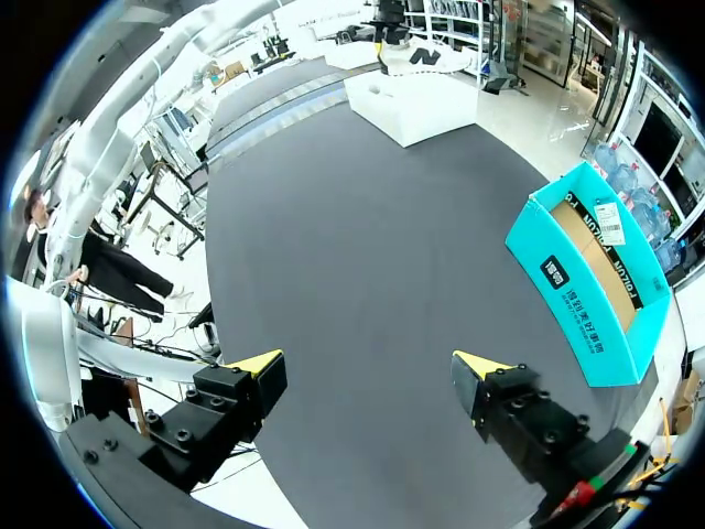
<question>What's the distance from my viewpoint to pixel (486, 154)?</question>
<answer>55.2 centimetres</answer>
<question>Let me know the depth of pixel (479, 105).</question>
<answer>194.3 centimetres</answer>
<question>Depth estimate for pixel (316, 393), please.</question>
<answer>38.5 centimetres</answer>
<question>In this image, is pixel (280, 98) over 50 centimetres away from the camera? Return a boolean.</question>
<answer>True</answer>
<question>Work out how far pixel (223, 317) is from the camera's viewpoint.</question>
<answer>48.4 centimetres</answer>
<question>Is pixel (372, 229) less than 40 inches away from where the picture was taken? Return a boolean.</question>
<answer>True</answer>
